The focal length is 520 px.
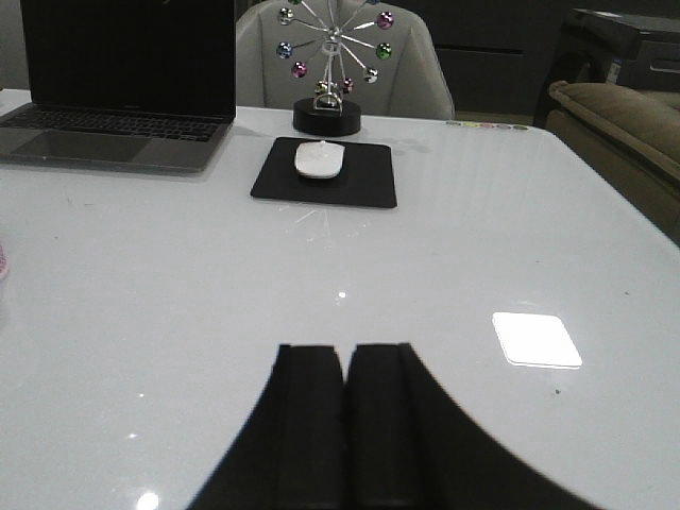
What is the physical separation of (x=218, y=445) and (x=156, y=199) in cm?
32.9

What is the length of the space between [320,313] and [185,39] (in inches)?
20.82

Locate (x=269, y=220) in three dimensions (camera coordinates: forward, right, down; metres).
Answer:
(0.531, -0.068, -0.023)

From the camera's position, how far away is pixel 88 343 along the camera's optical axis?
1.174ft

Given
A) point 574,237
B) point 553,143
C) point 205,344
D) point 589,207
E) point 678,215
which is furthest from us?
point 678,215

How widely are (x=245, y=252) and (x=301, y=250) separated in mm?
50

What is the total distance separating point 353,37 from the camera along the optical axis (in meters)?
1.029

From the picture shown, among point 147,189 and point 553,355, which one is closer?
point 553,355

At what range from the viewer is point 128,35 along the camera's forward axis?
0.749 meters

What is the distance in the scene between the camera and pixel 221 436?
11.80 inches

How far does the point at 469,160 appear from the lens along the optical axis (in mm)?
724

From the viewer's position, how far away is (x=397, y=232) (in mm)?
528

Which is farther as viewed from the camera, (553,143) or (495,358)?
(553,143)

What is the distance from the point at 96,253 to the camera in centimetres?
45.6

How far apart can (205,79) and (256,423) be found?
75.5cm

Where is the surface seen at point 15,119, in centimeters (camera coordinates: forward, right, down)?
(71.0, -43.2, -16.6)

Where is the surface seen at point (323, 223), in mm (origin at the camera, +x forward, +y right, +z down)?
(532, -13, -20)

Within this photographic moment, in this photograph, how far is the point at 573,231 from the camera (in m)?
0.557

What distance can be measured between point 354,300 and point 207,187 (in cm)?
25.5

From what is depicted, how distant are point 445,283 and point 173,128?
18.32 inches

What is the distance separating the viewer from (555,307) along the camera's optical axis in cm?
43.3

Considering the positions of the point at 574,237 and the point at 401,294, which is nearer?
the point at 401,294

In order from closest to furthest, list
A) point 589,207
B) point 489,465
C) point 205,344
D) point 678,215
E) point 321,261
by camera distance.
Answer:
1. point 489,465
2. point 205,344
3. point 321,261
4. point 589,207
5. point 678,215
